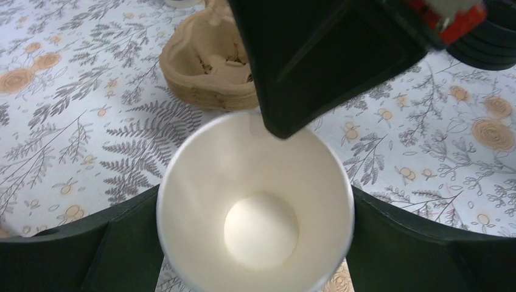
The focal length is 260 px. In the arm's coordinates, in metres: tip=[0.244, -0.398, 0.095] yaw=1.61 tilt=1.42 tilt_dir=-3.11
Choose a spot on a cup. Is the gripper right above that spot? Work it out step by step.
Cup: at (261, 176)
Spot straight below the gripper: (255, 181)
Error right in the picture ≈ 0.003 m
Error up in the picture ≈ 0.003 m
Picture right, in the arm's axes = (cos(yaw), sin(yaw)) = (cos(1.61), sin(1.61)) = (-0.039, 0.999)
Picture up, in the arm's axes = (-sin(yaw), cos(yaw)) = (-0.999, -0.039)
Move = error right * picture right + error up * picture up = 0.003 * (-0.039, 0.999) + 0.003 * (-0.999, -0.039) = (-0.003, 0.003) m
Goal = tip + move = (0.244, -0.398) + (-0.003, 0.003) = (0.241, -0.395) m
Distance to move = sqrt((-0.003)^2 + 0.003^2) = 0.004 m
Lined up (within 0.02 m)? 0.004 < 0.02, so yes
